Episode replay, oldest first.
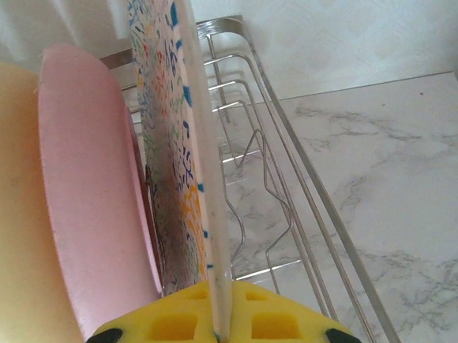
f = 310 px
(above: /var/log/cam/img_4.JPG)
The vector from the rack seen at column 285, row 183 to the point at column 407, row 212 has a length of 111 mm.
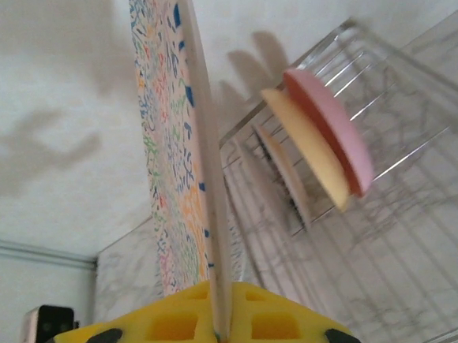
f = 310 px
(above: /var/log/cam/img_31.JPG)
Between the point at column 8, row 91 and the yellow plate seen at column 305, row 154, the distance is 429 mm.
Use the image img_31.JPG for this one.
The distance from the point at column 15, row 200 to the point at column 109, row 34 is 466 mm.
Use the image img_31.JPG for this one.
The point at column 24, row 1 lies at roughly 356 mm from the camera.
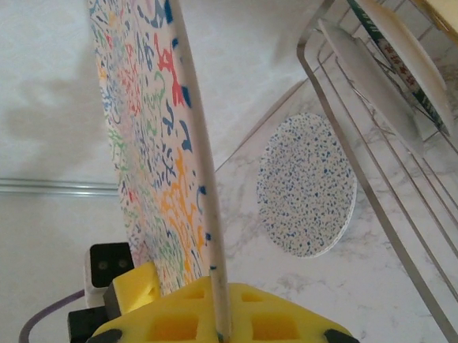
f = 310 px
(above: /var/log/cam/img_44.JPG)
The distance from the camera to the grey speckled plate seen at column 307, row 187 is 537 mm.
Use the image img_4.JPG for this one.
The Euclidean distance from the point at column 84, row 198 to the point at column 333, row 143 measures 265 mm.
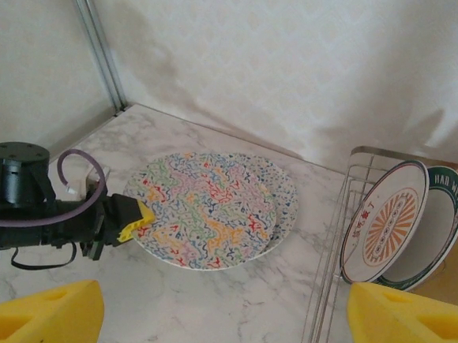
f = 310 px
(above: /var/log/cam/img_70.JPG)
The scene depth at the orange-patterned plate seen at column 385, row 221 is 414 mm.
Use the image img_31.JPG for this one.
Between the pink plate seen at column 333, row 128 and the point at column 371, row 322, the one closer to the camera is the pink plate seen at column 333, row 128.
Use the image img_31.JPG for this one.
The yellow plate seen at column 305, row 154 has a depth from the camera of 338 mm.
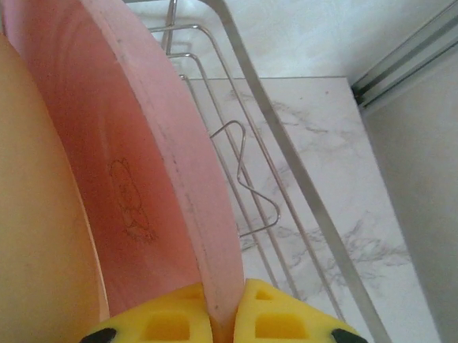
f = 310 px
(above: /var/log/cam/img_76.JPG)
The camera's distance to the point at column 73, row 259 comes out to 81 mm.
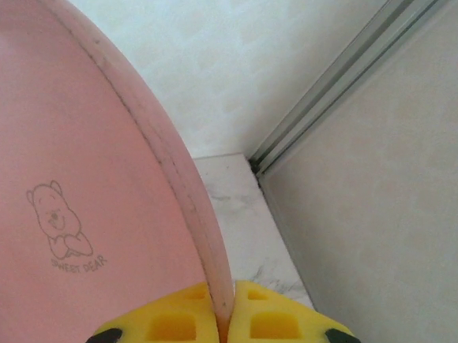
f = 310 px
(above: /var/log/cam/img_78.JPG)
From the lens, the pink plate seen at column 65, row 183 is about 118 mm away.
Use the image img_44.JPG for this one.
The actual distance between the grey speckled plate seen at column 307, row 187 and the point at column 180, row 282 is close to 421 mm.
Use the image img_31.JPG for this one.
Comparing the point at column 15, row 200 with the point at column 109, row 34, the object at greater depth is the point at column 15, row 200.
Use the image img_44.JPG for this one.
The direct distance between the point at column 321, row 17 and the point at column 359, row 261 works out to 343 mm.
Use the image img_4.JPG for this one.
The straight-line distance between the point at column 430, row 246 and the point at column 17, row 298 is 295 mm.
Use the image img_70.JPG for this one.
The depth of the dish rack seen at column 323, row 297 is 440 mm.
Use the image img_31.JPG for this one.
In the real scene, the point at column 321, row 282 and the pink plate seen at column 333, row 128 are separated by 253 mm, point to point.
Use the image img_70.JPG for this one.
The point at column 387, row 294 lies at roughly 81 mm from the camera.
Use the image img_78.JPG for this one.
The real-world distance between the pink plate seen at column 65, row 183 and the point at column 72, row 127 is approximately 28 mm.
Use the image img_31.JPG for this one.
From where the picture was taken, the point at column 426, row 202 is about 408 mm away.
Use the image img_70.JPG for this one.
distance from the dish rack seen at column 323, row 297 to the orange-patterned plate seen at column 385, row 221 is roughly 138 mm
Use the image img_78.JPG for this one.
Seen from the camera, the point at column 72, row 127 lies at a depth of 102 mm.
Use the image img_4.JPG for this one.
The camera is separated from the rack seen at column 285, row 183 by 308 mm.
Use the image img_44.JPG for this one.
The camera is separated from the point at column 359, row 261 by 451 mm.
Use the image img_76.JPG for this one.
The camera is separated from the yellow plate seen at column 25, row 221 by 69 mm.
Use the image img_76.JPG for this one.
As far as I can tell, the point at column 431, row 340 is 329 mm from the camera.
